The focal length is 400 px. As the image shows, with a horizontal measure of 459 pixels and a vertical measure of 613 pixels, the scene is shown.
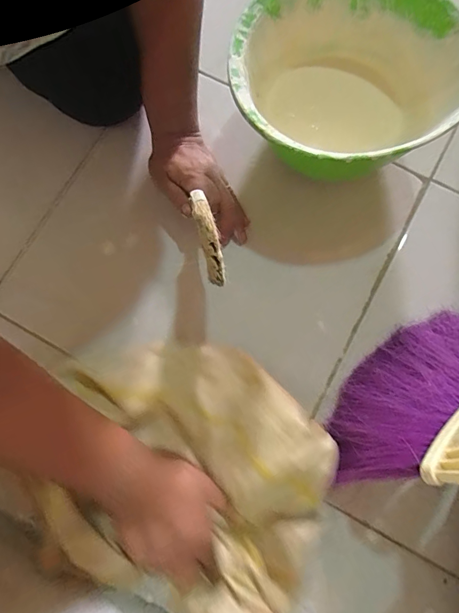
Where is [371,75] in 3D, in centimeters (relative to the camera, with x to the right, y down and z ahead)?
(17.2, -27.7, 47.4)

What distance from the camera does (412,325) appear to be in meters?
0.45

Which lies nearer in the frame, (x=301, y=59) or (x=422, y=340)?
(x=422, y=340)

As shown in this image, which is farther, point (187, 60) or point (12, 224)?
point (12, 224)

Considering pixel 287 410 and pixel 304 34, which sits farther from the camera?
pixel 304 34

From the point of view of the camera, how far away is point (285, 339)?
1.534 ft

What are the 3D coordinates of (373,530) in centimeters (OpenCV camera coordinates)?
(15.6, 24.2, 42.1)

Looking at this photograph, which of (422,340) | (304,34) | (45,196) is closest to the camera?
(422,340)

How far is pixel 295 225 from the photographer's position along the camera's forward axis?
0.51 m

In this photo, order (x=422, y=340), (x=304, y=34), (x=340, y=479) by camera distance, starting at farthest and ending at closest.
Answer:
(x=304, y=34), (x=422, y=340), (x=340, y=479)

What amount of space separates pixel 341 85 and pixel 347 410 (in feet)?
1.27

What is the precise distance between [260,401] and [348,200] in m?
0.29

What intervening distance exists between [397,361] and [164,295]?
0.902 ft

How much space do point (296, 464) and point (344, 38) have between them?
478 millimetres

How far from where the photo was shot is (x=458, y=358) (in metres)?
0.38

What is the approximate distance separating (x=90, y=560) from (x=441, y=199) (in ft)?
1.84

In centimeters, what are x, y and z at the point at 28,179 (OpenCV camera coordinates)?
(-25.3, -16.0, 51.4)

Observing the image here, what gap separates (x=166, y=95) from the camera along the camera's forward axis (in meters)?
0.46

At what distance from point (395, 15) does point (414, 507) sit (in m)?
0.54

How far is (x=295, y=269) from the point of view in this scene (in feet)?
1.61

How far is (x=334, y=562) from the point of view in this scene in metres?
0.42

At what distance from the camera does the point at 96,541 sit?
37.6cm

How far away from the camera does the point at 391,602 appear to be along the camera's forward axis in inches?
16.00
